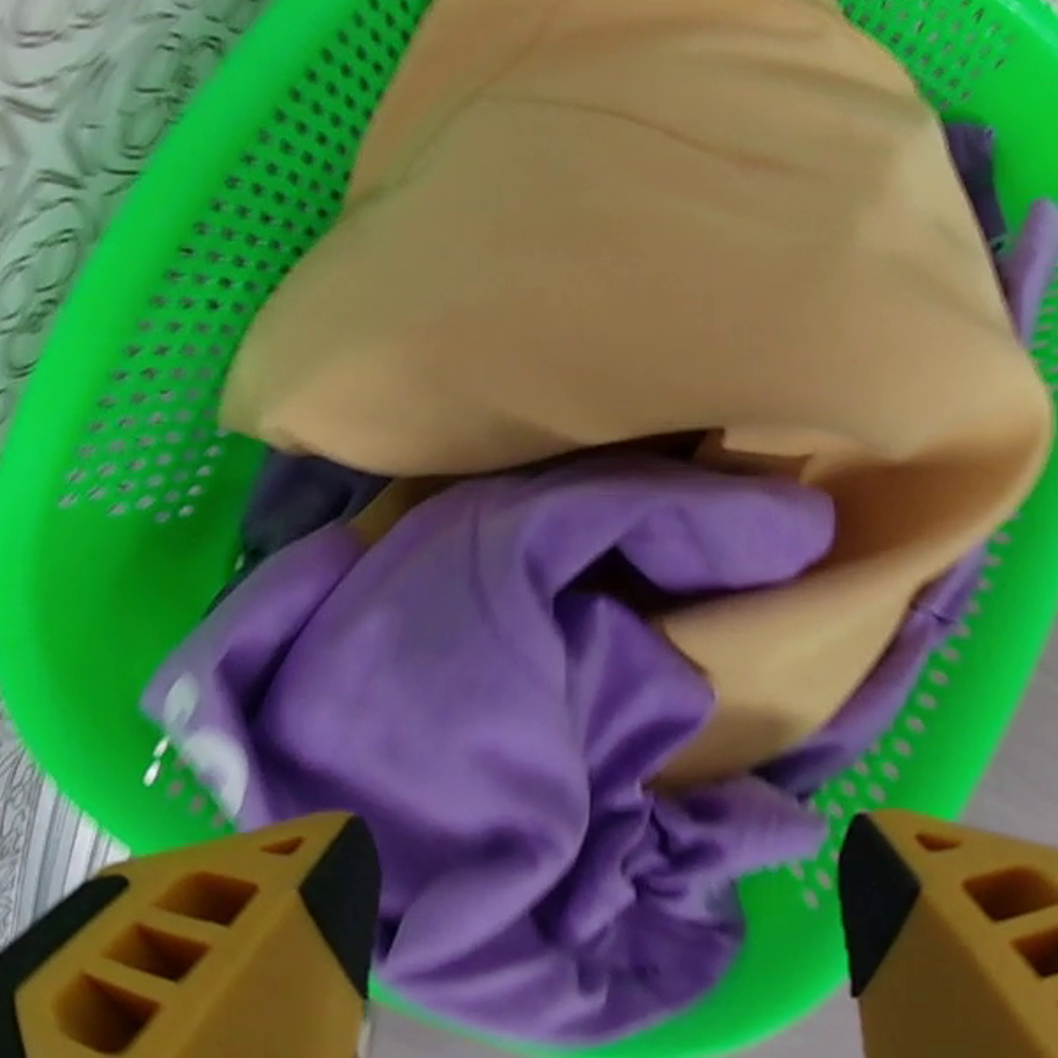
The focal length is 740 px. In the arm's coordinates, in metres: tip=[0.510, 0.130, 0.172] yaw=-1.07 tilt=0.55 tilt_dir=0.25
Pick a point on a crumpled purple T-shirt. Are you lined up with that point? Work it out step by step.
Crumpled purple T-shirt: at (509, 694)
Where the gripper would land: (557, 773)
Error right in the picture: about -0.009 m
Error up in the picture: about 0.016 m
Picture right, in the arm's axes = (cos(yaw), sin(yaw)) = (cos(-1.07), sin(-1.07)) = (0.480, -0.877)
Picture up, in the arm's axes = (-sin(yaw), cos(yaw)) = (0.877, 0.480)
Move = error right * picture right + error up * picture up = -0.009 * (0.480, -0.877) + 0.016 * (0.877, 0.480) = (0.010, 0.016) m
Goal = tip + move = (0.510, 0.130) + (0.010, 0.016) = (0.520, 0.146) m
Length of the move = sqrt(0.010^2 + 0.016^2) = 0.019 m
Lined up (within 0.02 m)? 0.019 < 0.02, so yes
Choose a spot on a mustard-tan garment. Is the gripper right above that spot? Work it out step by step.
Mustard-tan garment: at (650, 254)
Where the gripper would land: (557, 773)
Error right in the picture: about 0.022 m
Error up in the picture: about 0.110 m
Picture right, in the arm's axes = (cos(yaw), sin(yaw)) = (cos(-1.07), sin(-1.07)) = (0.480, -0.877)
Picture up, in the arm's axes = (-sin(yaw), cos(yaw)) = (0.877, 0.480)
Move = error right * picture right + error up * picture up = 0.022 * (0.480, -0.877) + 0.110 * (0.877, 0.480) = (0.107, 0.034) m
Goal = tip + move = (0.510, 0.130) + (0.107, 0.034) = (0.617, 0.164) m
Length of the move = sqrt(0.107^2 + 0.034^2) = 0.112 m
Lined up (within 0.02 m)? 0.112 >= 0.02, so no
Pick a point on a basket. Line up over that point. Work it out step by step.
Basket: at (69, 518)
Where the gripper would land: (557, 773)
Error right in the picture: about -0.122 m
Error up in the picture: about 0.048 m
Picture right, in the arm's axes = (cos(yaw), sin(yaw)) = (cos(-1.07), sin(-1.07)) = (0.480, -0.877)
Picture up, in the arm's axes = (-sin(yaw), cos(yaw)) = (0.877, 0.480)
Move = error right * picture right + error up * picture up = -0.122 * (0.480, -0.877) + 0.048 * (0.877, 0.480) = (-0.016, 0.130) m
Goal = tip + move = (0.510, 0.130) + (-0.016, 0.130) = (0.494, 0.260) m
Length of the move = sqrt((-0.016)^2 + 0.130^2) = 0.131 m
Lined up to begin with (within 0.02 m)? 0.131 >= 0.02, so no
